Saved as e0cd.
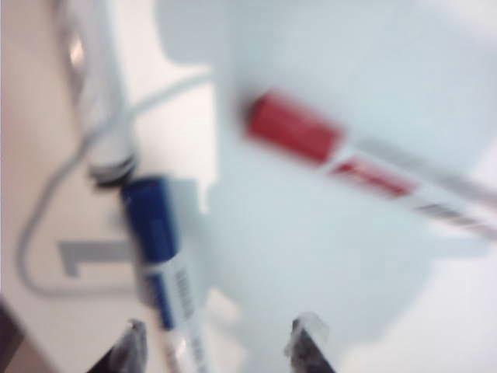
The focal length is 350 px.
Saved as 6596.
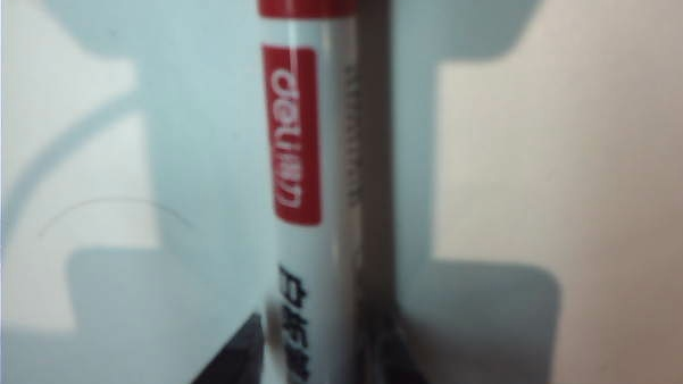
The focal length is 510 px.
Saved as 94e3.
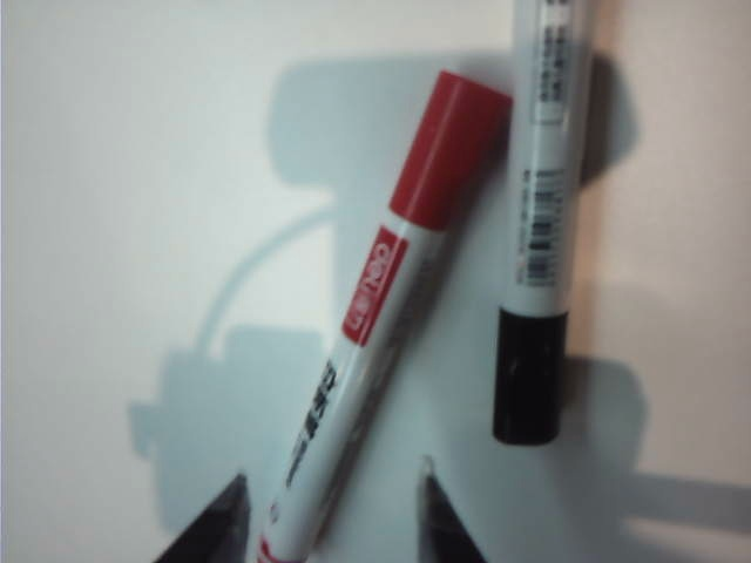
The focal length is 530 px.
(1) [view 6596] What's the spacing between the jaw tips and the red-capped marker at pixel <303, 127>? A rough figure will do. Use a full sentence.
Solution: From the fingertips, the distance to the red-capped marker at pixel <303, 127> comes to 4 cm.
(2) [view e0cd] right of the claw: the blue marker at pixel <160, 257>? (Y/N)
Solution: N.
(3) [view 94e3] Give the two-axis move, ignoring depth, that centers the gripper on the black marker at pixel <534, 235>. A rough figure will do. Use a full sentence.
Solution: Lining the jaws up with the black marker at pixel <534, 235> requires a translation of 4 cm right and 3 cm up.
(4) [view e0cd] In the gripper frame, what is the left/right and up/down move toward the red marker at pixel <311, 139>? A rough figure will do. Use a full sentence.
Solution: Along its own axes, the gripper should go toward the red marker at pixel <311, 139> by 3 cm right and 3 cm up.
